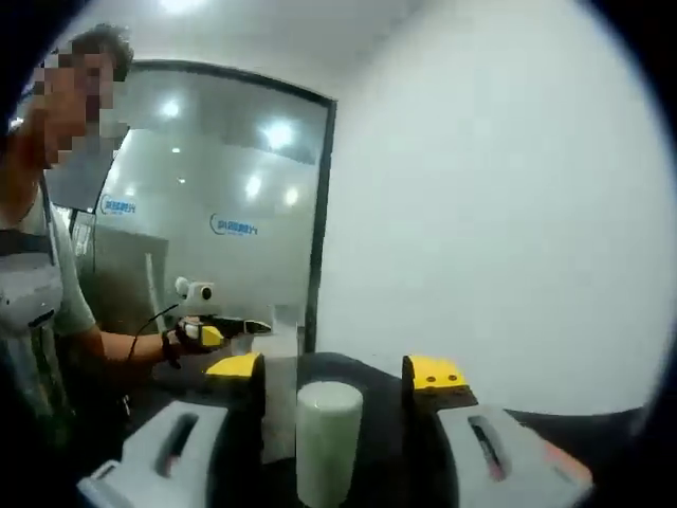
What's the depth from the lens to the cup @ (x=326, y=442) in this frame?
I'd say 13.9 cm.
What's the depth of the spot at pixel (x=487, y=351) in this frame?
I'd say 39.0 cm.
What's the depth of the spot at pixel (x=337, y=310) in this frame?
I'd say 96.2 cm.
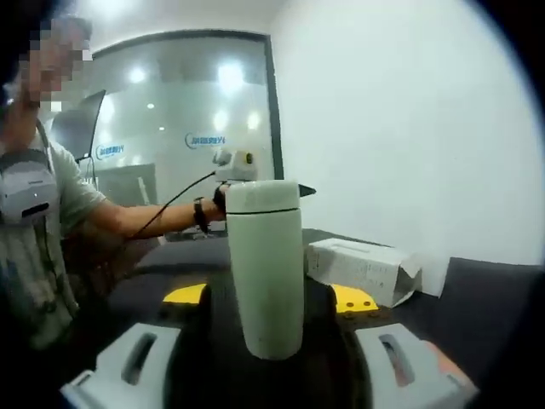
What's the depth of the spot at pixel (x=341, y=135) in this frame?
I'd say 60.2 cm.
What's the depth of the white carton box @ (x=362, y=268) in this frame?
I'd say 21.8 cm.
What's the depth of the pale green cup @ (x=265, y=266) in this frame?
I'd say 11.7 cm.
